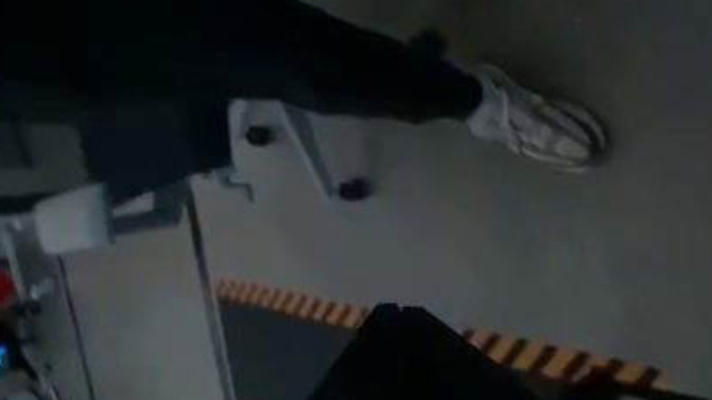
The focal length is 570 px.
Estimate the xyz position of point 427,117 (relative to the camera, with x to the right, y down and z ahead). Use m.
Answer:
(0.116, -0.134, 0.946)

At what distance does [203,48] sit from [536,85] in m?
0.669

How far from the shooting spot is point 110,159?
109.8 cm

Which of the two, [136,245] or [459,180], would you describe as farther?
[136,245]

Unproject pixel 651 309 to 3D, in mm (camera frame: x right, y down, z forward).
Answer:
(501, 186, 972)

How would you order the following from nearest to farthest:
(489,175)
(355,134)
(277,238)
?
(489,175), (355,134), (277,238)

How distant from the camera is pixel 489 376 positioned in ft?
0.244

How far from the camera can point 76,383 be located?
136.33 inches

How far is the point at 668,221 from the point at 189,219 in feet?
5.158

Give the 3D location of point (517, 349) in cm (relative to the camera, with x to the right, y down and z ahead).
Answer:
(33.0, 30.7, 116.8)

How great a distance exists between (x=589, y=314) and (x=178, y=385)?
1.876m

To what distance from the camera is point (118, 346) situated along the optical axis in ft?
9.182

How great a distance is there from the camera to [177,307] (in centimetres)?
226.1

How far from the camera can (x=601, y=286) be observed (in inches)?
40.38

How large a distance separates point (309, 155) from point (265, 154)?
0.958 ft

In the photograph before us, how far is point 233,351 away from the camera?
1997mm

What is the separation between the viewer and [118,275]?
2631mm

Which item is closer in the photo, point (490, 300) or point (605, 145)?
point (605, 145)

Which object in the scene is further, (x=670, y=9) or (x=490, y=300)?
(x=490, y=300)

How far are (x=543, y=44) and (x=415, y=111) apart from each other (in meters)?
0.297

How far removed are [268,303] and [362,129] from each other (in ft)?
2.335

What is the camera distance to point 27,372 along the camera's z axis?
3763 mm

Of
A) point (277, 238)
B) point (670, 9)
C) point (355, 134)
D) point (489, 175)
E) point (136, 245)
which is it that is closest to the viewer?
point (670, 9)
